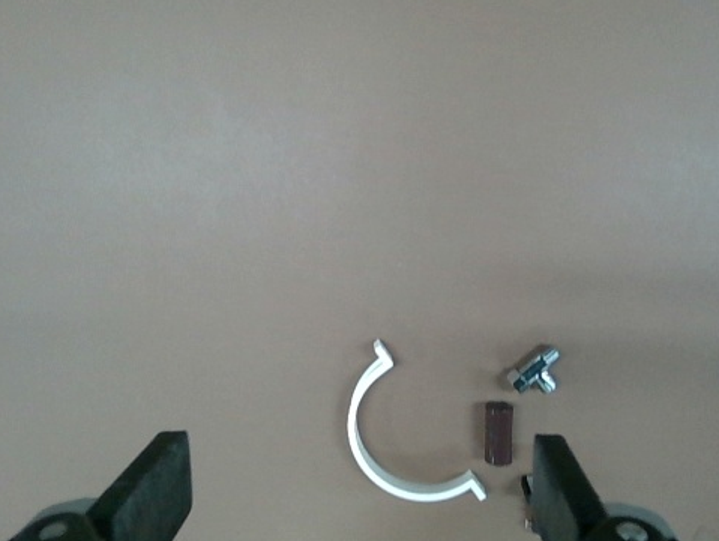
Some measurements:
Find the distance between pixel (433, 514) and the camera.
about 64cm
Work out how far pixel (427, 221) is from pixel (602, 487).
about 35cm
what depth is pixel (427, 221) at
about 61cm
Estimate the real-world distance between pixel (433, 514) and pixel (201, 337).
about 32cm
